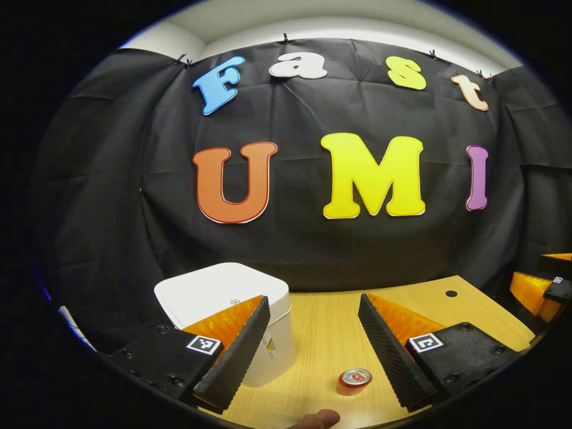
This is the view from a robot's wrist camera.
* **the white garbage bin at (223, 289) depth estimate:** 265 mm.
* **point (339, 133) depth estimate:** 522 mm.
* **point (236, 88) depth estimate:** 593 mm.
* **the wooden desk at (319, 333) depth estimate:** 428 mm.
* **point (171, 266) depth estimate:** 663 mm.
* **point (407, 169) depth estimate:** 487 mm.
